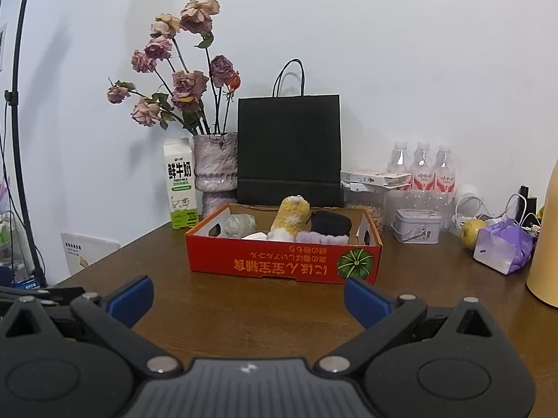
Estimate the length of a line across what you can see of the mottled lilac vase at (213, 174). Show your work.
Actual size ≈ 11.0 cm
Opposite edges: (194, 174), (237, 174)
Size in the image = 237 - 194 = 43 px
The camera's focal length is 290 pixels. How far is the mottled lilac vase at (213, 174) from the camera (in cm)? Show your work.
Distance = focal length · actual size / size in the image = 290 · 11.0 / 43 = 74.2 cm
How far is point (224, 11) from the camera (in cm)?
72.9
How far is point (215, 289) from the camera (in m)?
0.461
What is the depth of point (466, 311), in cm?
6.9
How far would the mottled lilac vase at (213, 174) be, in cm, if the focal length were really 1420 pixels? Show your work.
Distance = focal length · actual size / size in the image = 1420 · 11.0 / 43 = 363.3 cm
